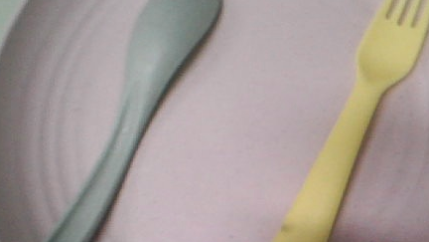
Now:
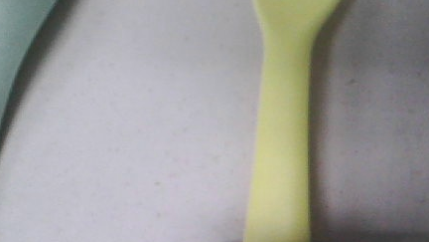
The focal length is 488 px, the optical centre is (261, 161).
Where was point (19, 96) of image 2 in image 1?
[163, 97]
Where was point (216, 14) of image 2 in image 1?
[285, 60]
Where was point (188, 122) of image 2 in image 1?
[262, 120]
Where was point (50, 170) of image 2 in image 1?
[176, 142]
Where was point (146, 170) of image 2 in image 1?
[234, 146]
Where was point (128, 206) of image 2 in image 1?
[220, 167]
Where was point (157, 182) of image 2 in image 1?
[239, 154]
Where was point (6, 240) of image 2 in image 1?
[144, 181]
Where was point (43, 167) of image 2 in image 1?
[172, 140]
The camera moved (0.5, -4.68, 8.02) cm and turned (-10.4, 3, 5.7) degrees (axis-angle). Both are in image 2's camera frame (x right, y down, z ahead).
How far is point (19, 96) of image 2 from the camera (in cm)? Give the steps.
Same point in image 1: (163, 97)
Lens distortion: small
Corrected for the turn = (163, 97) rotated by (10.4, -3, -5.7) degrees = (121, 14)
Parallax in x = 121 - 19 = 102 px
Pixels from centre = 121 - 261 = -140 px
Depth = (focal length * move right - pixels from centre * move ahead) / parallax = (488 * 0.5 - (-140) * 8.02) / 102 = (244 - (-1122.8)) / 102 = 1366.8 / 102 = 13.4 cm
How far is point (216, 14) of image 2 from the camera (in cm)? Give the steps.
Same point in image 1: (285, 60)
Lens distortion: small
Corrected for the turn = (285, 60) rotated by (10.4, -3, -5.7) degrees = (245, -38)
Parallax in y = -38 - 14 = -52 px
Pixels from centre = -38 - 161 = -199 px
Depth = (focal length * move down - pixels from centre * move ahead) / parallax = (488 * (-4.68) - (-199) * 8.02) / (-52) = (-2283.84 - (-1595.98)) / (-52) = -687.86 / (-52) = 13.2 cm
